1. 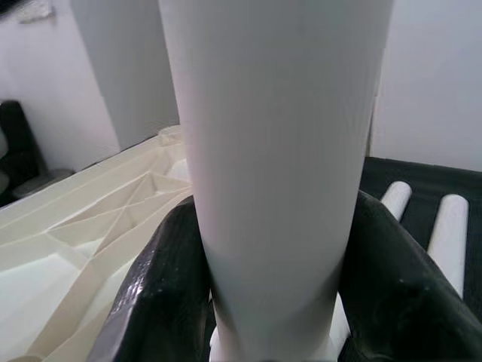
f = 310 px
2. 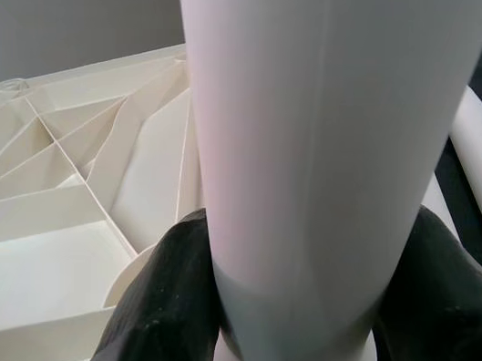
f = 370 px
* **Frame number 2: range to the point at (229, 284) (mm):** 64
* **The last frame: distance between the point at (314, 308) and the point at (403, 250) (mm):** 19
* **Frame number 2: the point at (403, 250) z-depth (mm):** 63
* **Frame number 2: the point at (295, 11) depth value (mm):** 46
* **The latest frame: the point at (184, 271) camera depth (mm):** 62
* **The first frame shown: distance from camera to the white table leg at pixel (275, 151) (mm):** 52
